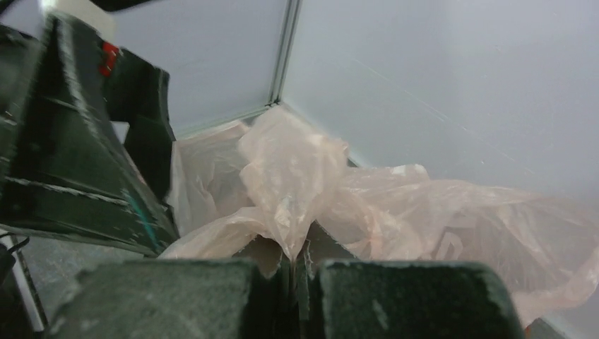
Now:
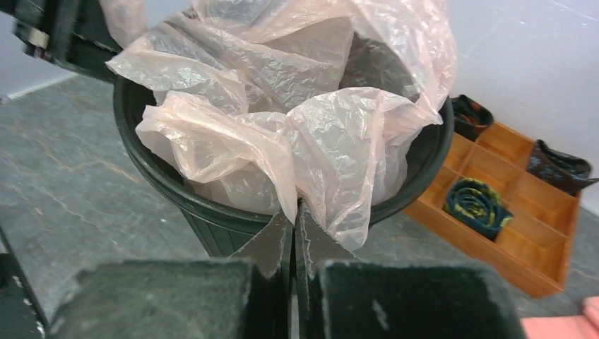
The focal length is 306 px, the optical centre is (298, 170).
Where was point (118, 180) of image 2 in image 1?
hidden
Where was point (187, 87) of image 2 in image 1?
hidden
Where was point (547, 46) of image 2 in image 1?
[500, 183]
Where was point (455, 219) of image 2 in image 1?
hidden
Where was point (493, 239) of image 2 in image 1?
out of view
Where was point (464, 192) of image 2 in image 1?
hidden
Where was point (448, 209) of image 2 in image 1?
hidden
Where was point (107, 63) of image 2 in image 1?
moved
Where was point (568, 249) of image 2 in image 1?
out of view
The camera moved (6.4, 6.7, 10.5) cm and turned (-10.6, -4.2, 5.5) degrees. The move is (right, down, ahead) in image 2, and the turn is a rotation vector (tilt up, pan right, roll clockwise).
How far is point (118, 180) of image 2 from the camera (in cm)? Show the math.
Match in image 1: hidden, so can't triangulate
Estimated depth: about 45.9 cm
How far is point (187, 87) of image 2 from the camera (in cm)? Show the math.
Match in image 1: hidden, so can't triangulate
Estimated depth: about 19.0 cm
